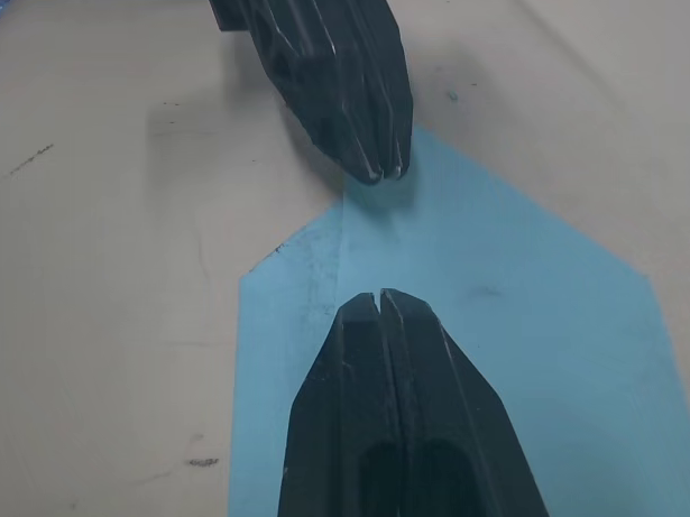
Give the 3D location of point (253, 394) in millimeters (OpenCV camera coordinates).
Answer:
(-21, 30, 98)

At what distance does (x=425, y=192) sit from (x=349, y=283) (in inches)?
1.56

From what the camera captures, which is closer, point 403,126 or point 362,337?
point 362,337

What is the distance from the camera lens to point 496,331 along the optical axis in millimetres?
104

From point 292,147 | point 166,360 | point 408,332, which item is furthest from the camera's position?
point 292,147

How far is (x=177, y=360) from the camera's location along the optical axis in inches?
4.03

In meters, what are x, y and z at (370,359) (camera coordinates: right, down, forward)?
(0.004, 0.016, 0.070)

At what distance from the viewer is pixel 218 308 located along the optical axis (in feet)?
0.359

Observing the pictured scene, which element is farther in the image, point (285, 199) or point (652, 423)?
point (285, 199)

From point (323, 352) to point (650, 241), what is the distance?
10.4 centimetres

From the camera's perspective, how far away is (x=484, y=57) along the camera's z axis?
0.173 m

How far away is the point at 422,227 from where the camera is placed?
122mm

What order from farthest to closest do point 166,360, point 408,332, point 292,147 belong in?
point 292,147
point 166,360
point 408,332

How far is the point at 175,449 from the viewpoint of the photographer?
0.303 ft

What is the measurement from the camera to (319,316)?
106 mm

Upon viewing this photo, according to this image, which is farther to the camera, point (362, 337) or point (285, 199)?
point (285, 199)

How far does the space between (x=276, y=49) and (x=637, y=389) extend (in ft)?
0.385

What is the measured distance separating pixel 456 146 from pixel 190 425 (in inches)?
4.37

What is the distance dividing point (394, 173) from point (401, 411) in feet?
0.234

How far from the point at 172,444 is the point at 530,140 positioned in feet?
0.449

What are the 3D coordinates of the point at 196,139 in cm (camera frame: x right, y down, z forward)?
(-5.0, -4.0, 14.8)

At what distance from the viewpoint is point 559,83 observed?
0.544 ft

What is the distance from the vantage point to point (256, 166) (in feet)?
0.455
